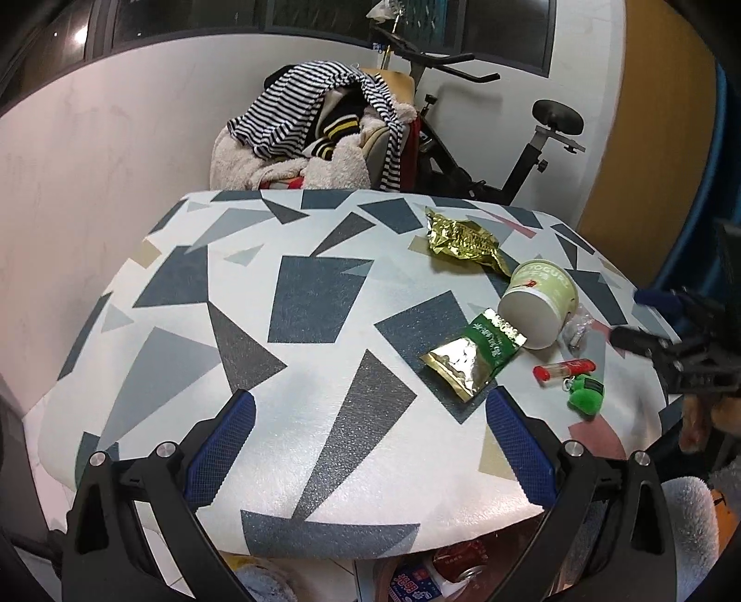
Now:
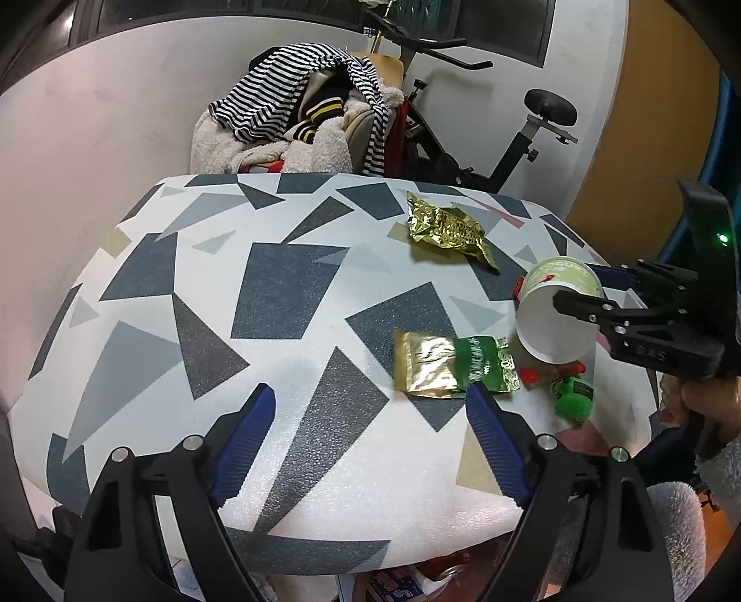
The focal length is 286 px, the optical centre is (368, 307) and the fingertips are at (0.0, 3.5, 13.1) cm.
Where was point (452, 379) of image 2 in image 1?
[474, 378]
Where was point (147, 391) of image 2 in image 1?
[186, 391]
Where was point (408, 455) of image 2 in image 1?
[435, 445]
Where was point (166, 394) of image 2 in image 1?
[206, 394]
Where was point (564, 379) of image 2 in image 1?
[576, 376]
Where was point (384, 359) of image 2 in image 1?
[411, 360]
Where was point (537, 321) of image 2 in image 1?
[551, 324]
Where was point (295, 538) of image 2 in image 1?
[331, 523]
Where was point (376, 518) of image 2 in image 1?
[406, 503]
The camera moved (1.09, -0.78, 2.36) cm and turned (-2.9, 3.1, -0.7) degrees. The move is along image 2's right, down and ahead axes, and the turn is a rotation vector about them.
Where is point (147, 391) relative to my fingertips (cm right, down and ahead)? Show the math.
Same point in image 1: (186, 391)
Lens distortion: too large to triangulate
Estimated depth ≈ 17.3 cm
Right of the camera ≈ -18.0 cm
Down from the camera ≈ 6.8 cm
Offset = (right, down, depth) - fingertips = (-18.0, 6.8, 17.3) - (0.0, 3.5, 13.1) = (-18.0, 3.3, 4.2) cm
Between the fingers? no
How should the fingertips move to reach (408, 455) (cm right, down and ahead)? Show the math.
Same point in image 1: (435, 445)
Lens distortion: large, but it has little effect on this depth
With the camera's turn undone = (435, 445) rotated by (2.9, -3.1, 0.7) degrees = (416, 427)
Shift in y = 427 - 455 = -28 px
Pixels from centre = 427 - 307 = 120 px
Depth = (focal length × move down - pixels from centre × move ahead) / shift = (286 × (-0.78) - 120 × 2.36) / (-28) = (-223.08 - 283.2) / (-28) = -506.28 / (-28) = 18.1 cm
Right of the camera ≈ 2.8 cm
Down from the camera ≈ 10.4 cm
Offset = (right, down, depth) - fingertips = (2.8, 10.4, 18.1) - (0.0, 3.5, 13.1) = (2.8, 6.9, 5.0) cm
Between the fingers? no
